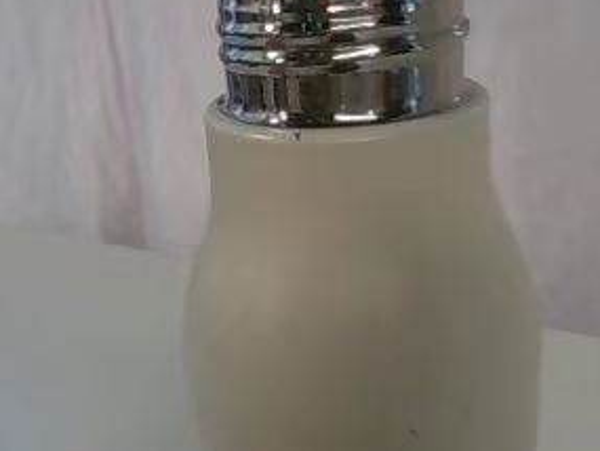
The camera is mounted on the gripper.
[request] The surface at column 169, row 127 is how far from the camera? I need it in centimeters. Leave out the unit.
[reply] 66.8
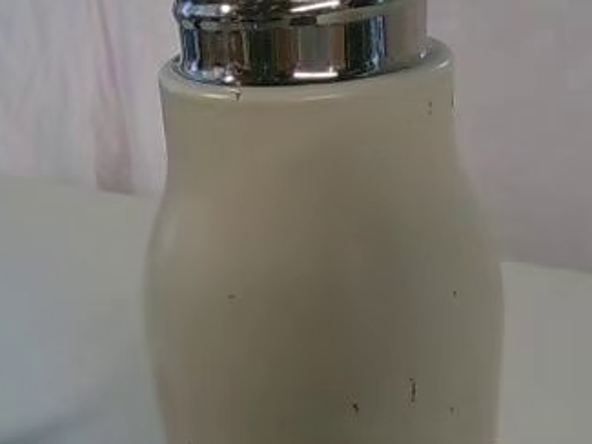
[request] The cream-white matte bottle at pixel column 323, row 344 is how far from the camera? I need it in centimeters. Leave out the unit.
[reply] 11.4
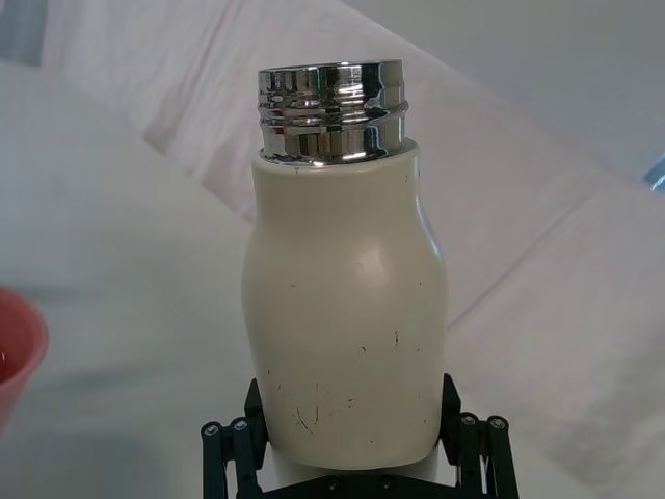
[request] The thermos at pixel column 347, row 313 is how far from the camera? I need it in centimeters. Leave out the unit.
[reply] 11.4
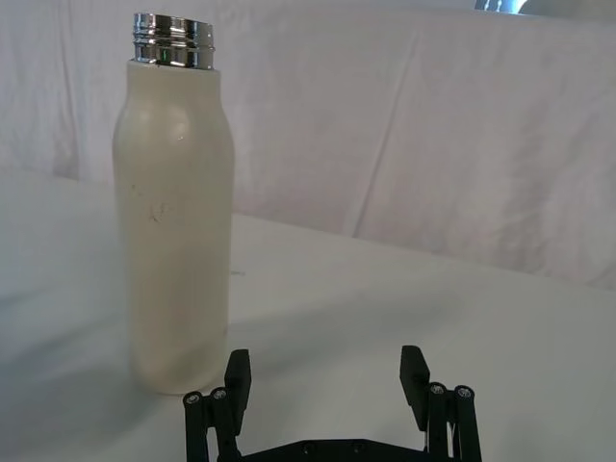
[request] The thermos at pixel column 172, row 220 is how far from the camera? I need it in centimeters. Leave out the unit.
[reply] 19.7
